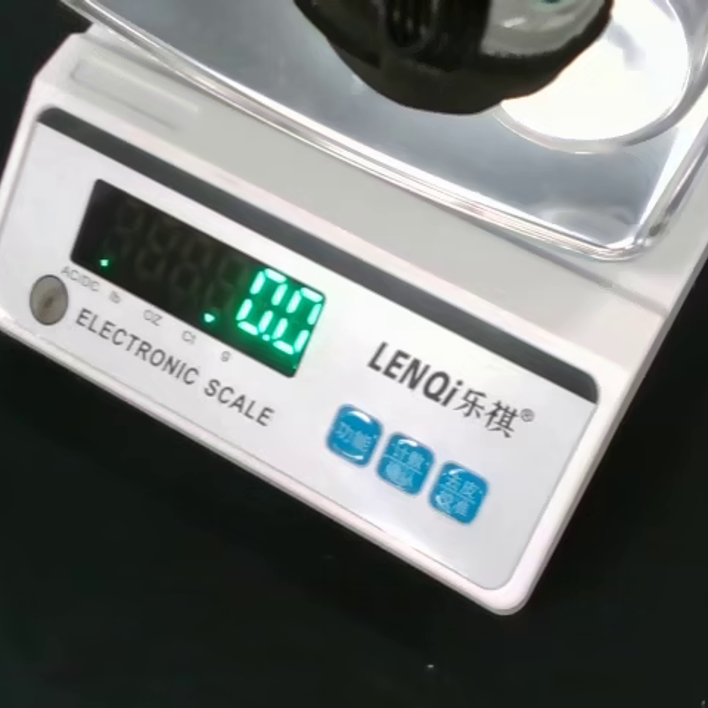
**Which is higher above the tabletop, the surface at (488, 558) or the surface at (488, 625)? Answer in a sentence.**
The surface at (488, 558) is higher.

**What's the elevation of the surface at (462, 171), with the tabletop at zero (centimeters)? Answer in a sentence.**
It's 7.0 centimeters up.

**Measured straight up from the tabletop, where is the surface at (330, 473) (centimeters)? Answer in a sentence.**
It's 2.6 centimeters up.

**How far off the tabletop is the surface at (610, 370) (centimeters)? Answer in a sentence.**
It's 5.3 centimeters up.

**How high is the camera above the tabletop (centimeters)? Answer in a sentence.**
The camera is at 26.5 centimeters.

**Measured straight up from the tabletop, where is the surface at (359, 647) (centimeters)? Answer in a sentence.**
Its height is 0.0 centimeters.

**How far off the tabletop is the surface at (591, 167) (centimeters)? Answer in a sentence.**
It's 6.8 centimeters up.

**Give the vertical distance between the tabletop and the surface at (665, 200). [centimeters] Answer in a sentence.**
Its height is 7.5 centimeters.

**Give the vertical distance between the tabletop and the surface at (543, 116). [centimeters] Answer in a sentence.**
Its height is 6.6 centimeters.

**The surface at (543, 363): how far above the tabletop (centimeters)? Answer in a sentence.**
Its height is 5.1 centimeters.

